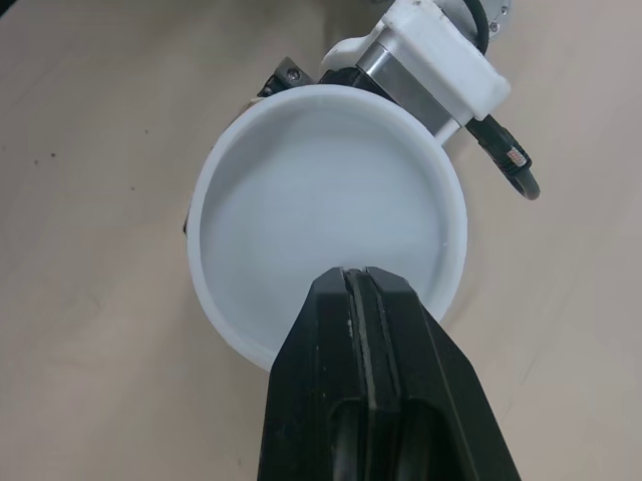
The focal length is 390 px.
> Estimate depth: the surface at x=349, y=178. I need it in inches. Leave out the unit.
4.2
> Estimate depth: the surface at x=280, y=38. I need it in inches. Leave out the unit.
8.8
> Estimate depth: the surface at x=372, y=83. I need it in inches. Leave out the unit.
5.4
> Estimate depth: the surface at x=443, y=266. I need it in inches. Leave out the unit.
4.1
